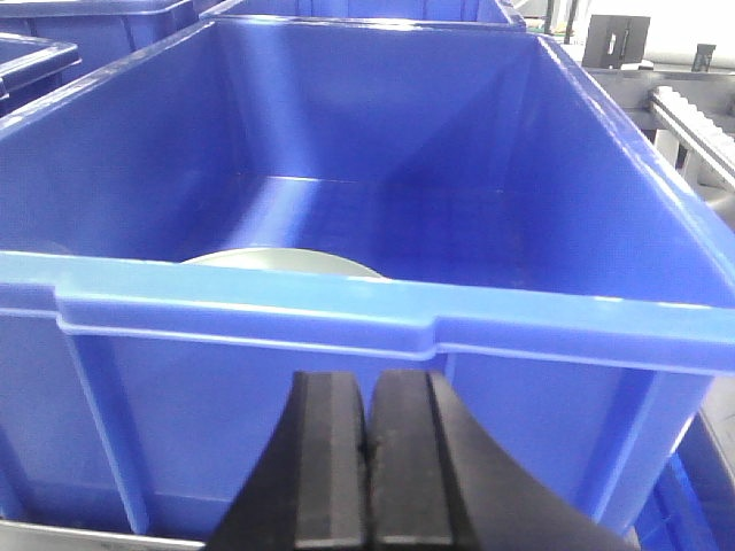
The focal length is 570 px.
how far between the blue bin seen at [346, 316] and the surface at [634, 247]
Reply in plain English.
From the blue bin seen at [346, 316] to the surface at [634, 247] it is 17.3 centimeters.
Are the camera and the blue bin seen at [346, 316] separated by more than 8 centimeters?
Yes.
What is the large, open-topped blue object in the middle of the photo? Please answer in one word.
Bin
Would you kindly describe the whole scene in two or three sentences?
A large blue plastic bin fills most of the view, and the curved top of a pale object shows above its front rim. Two dark gripper fingers reach up from the bottom edge of the photo. More blue containers are visible behind and to the left, with some metal equipment in the background on the right.
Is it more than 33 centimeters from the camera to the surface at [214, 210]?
Yes.
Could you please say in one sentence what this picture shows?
A pair of dark gripper fingers is in front of an open blue plastic bin with a pale, rounded object partly visible inside.
